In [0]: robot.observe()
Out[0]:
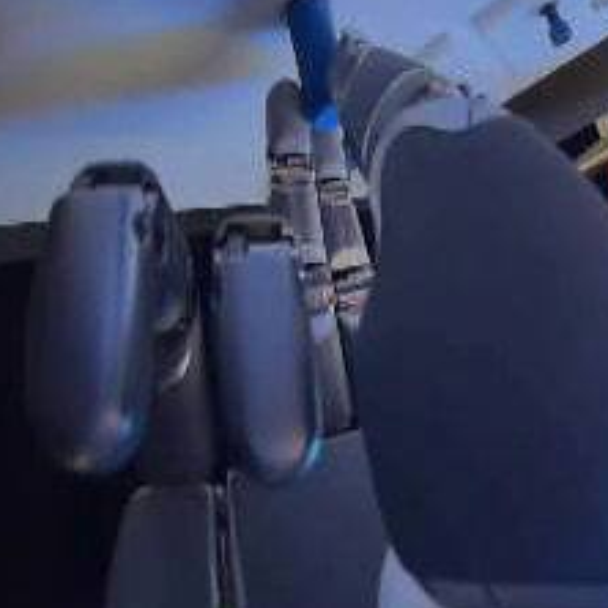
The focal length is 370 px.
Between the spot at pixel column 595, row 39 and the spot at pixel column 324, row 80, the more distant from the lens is the spot at pixel column 595, row 39.
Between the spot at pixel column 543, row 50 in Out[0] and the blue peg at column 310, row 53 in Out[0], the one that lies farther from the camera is the spot at pixel column 543, row 50 in Out[0].
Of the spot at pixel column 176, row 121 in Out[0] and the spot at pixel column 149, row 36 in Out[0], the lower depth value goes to the spot at pixel column 149, row 36 in Out[0].
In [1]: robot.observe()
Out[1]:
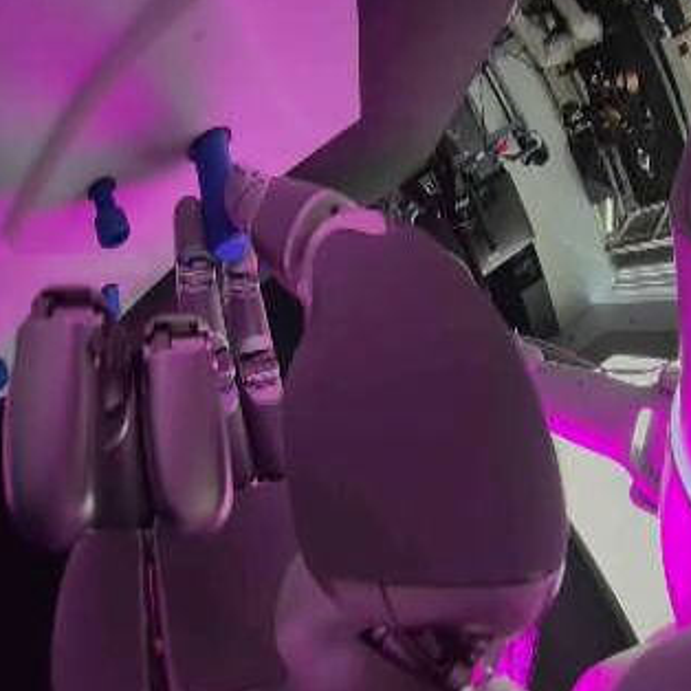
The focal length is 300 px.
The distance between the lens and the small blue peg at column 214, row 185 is 11.1 cm.
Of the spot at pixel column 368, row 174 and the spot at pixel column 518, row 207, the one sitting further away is the spot at pixel column 518, row 207.
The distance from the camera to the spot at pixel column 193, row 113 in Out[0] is 17.5 cm.
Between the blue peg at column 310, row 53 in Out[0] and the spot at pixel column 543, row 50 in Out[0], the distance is 20.9 cm.
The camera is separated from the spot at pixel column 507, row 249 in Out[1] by 132.7 cm.
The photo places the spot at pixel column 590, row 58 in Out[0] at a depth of 24.0 cm.
